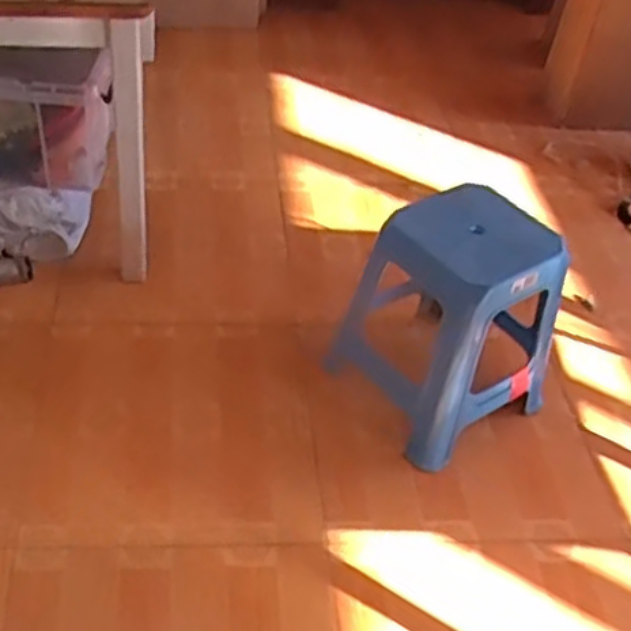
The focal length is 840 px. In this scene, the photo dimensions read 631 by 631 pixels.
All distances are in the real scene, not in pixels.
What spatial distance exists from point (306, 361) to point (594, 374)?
0.663 meters

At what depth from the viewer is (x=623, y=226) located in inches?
94.61

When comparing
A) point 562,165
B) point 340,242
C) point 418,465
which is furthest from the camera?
point 562,165

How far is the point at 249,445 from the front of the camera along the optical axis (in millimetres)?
1733

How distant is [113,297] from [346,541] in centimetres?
78.5

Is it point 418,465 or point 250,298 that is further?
point 250,298

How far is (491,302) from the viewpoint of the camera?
1559 mm

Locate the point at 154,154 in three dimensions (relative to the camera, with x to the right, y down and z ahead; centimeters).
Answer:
(-49.8, -49.8, 253.7)

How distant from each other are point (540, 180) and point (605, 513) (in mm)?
1107

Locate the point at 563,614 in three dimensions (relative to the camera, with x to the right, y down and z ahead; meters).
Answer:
(0.440, 0.534, 1.569)

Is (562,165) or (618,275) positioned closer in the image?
(618,275)

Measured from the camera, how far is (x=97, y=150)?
76.97 inches

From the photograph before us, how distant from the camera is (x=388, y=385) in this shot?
177.0 centimetres

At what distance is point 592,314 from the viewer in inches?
84.75

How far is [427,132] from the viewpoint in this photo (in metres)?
2.494

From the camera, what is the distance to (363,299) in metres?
1.844

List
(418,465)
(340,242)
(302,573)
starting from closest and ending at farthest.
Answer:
1. (302,573)
2. (418,465)
3. (340,242)

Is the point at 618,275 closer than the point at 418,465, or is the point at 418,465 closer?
the point at 418,465

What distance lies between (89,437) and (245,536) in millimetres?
398

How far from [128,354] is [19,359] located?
241 millimetres

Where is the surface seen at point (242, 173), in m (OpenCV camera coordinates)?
(-0.204, -0.397, 2.316)

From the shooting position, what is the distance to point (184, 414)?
177.5cm

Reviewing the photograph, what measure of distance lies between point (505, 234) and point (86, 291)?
37.71 inches
